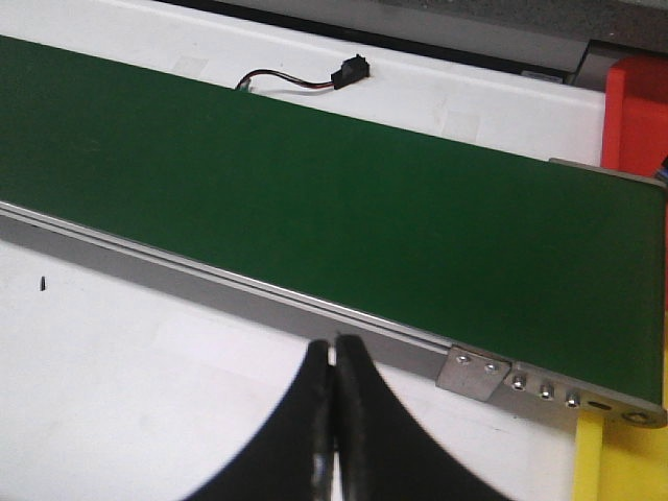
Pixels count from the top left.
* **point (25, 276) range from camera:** 15.7 inches
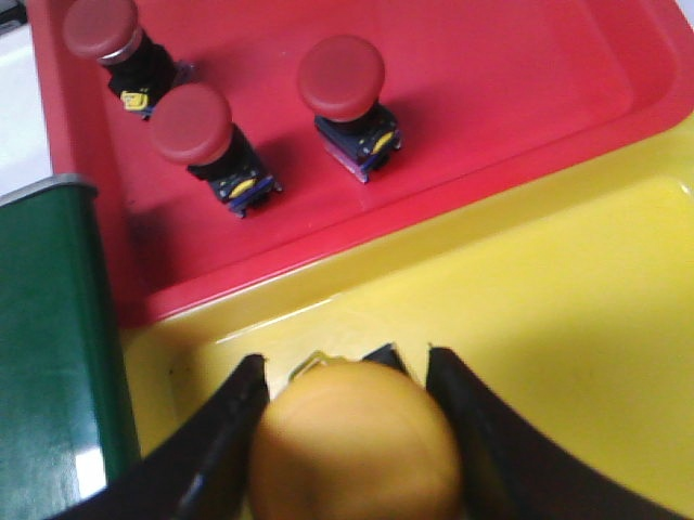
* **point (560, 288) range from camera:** 10.4 inches
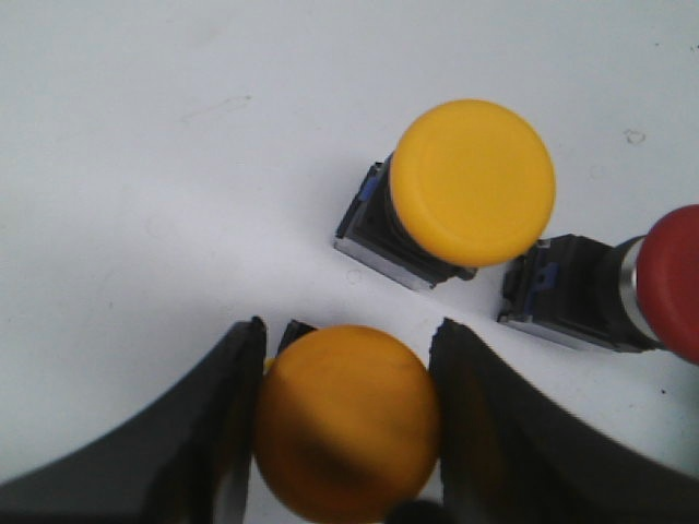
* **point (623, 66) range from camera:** 8.8 inches
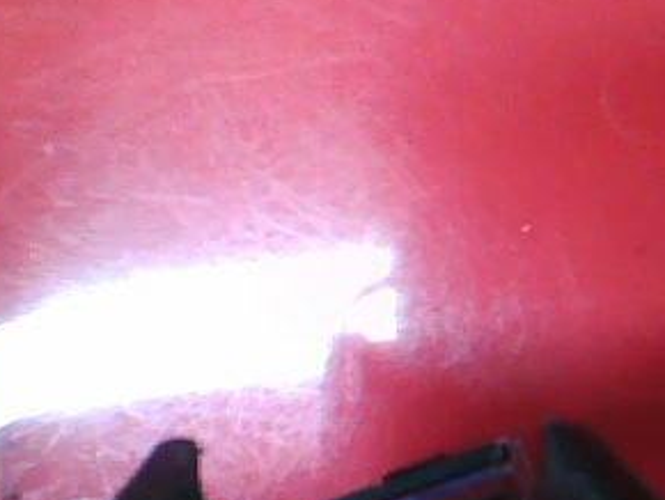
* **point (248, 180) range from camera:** 7.2 inches
